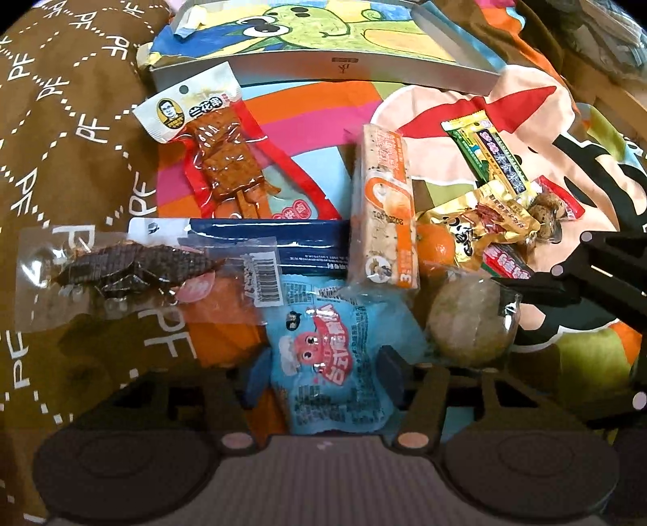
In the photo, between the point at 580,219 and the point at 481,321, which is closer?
the point at 481,321

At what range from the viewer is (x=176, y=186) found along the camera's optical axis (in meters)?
0.178

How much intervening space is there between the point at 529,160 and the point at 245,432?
322 mm

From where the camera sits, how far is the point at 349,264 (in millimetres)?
168

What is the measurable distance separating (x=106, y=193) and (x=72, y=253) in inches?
1.79

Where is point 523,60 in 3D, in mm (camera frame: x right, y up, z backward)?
(263, 293, -248)

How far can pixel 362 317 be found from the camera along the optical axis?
0.508 ft

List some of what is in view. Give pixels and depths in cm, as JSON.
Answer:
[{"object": "blue crab packet", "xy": [332, 364], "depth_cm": 14.1}, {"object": "grey box", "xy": [323, 67], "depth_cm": 21.0}, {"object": "colourful cartoon blanket", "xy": [307, 101], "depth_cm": 21.7}, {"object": "long biscuit packet", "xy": [382, 206], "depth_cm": 16.6}]

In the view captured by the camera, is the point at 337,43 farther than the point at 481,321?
Yes

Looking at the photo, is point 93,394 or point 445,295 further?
point 445,295

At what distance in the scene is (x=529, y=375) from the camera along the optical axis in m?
0.138

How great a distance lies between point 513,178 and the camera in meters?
0.224

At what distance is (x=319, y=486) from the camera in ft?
0.149

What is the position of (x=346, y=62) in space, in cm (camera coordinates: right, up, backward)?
(1.8, 18.8, -20.8)

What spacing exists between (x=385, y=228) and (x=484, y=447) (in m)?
0.128

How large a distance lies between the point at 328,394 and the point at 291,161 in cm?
14.6

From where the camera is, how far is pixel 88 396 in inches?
3.61

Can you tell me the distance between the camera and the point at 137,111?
0.477 feet
